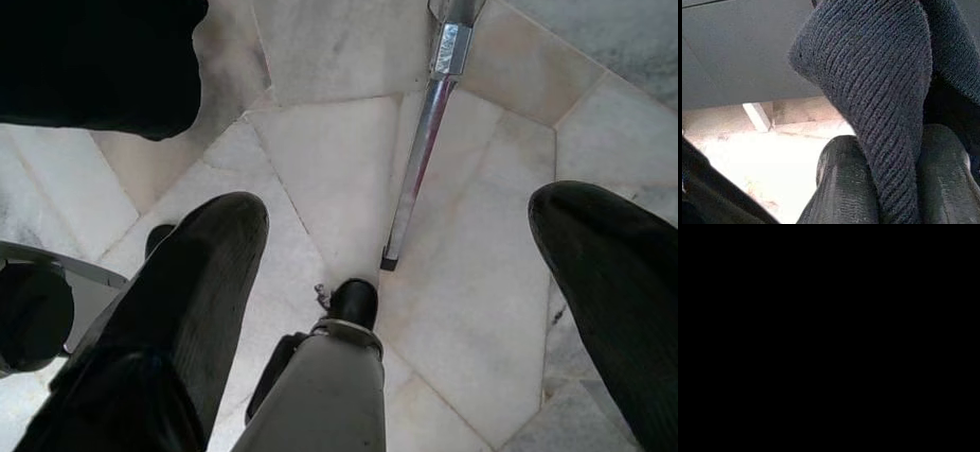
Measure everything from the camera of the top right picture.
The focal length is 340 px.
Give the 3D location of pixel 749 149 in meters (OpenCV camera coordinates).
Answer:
(-0.275, 0.129, 1.177)

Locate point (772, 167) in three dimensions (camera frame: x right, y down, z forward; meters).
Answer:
(-0.185, 0.176, 1.088)

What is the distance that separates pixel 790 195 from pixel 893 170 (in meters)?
0.957

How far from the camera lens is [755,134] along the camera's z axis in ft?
4.019

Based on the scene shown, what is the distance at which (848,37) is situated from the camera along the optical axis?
7.1 centimetres

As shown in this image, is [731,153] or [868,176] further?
[731,153]

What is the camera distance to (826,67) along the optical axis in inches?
2.88

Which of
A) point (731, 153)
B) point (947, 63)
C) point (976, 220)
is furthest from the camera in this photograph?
point (731, 153)

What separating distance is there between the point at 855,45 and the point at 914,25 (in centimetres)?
1.4

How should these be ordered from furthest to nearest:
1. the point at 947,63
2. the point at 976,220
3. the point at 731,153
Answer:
the point at 731,153, the point at 947,63, the point at 976,220

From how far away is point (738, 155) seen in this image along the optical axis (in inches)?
46.16

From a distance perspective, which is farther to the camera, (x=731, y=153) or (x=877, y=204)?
(x=731, y=153)

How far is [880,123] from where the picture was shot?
0.219 ft

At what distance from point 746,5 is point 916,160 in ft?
2.741

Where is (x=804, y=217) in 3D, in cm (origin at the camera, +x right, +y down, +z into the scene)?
(-0.5, 2.0, 6.5)

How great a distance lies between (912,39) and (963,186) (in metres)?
0.032

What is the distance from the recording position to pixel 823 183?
0.224 ft

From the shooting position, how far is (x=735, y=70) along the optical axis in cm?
98.3

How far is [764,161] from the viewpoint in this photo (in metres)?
1.117

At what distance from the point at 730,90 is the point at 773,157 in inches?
9.97

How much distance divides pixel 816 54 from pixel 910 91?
22mm

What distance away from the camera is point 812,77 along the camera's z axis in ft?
0.257

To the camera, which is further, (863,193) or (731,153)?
(731,153)
